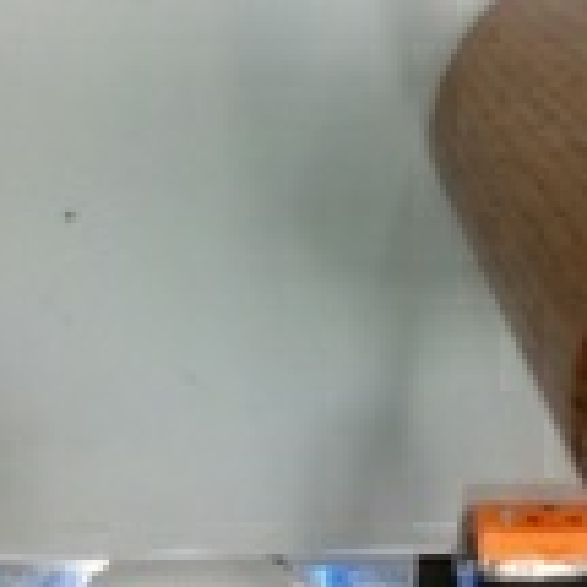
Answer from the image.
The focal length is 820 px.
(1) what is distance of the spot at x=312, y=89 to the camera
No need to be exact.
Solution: approx. 25 centimeters
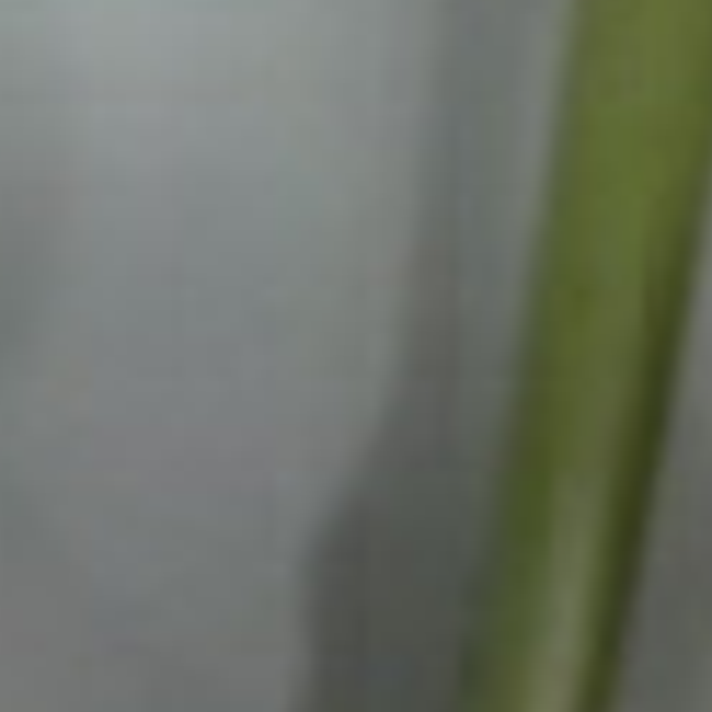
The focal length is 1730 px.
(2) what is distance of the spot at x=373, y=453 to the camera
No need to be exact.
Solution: approx. 7 centimeters
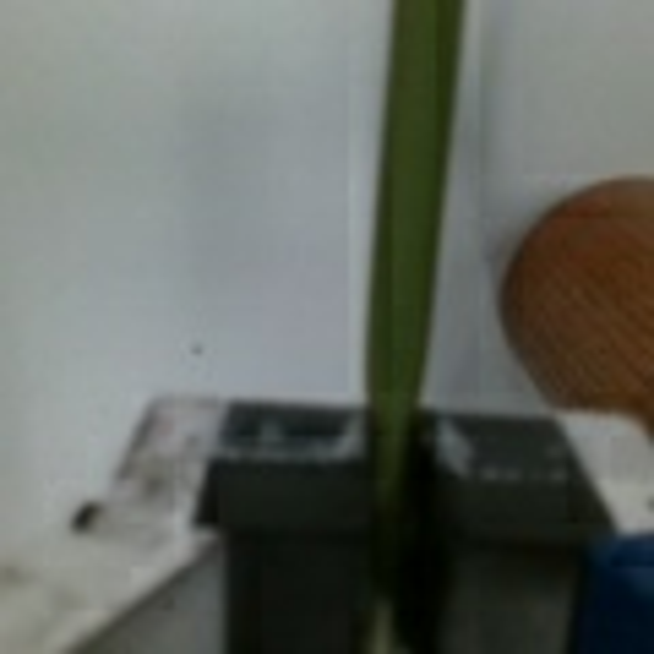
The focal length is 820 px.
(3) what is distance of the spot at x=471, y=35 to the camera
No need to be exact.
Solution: approx. 26 centimeters
